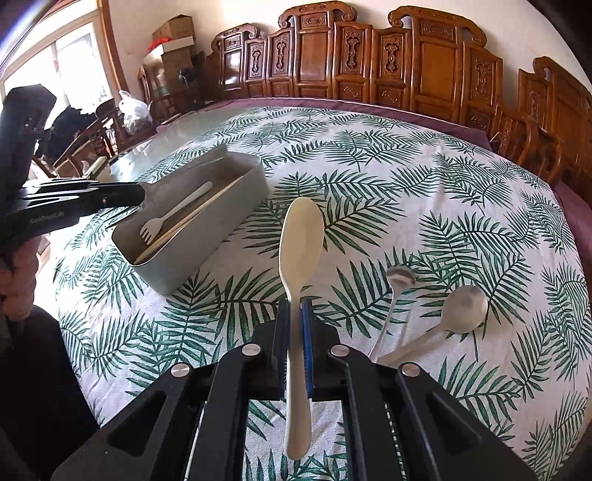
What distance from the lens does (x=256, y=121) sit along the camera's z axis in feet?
1.836

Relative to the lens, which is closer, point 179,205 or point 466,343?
point 466,343

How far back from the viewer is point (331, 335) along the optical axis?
0.093 m

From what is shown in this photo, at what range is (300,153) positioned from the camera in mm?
381

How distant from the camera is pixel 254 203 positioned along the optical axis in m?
0.286

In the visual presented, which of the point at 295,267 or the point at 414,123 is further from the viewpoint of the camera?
the point at 414,123

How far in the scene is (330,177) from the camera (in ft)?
1.063

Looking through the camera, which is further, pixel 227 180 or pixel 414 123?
pixel 414 123

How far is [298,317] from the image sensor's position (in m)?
0.117

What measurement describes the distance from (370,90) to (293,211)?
1.203 m

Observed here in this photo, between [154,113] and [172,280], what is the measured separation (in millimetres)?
1805

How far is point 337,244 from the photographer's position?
238 millimetres

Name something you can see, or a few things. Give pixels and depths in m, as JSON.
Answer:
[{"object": "tray", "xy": [215, 244], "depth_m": 0.251}, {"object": "cream plastic spoon", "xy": [300, 241], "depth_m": 0.145}]

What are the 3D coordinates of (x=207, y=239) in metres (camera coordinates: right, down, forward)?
(-0.096, -0.011, 0.236)

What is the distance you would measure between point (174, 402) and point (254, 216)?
0.824 feet

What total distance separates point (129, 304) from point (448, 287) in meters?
0.352

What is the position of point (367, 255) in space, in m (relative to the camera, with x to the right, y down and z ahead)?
(0.074, 0.005, 0.224)

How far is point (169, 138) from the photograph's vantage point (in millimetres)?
630
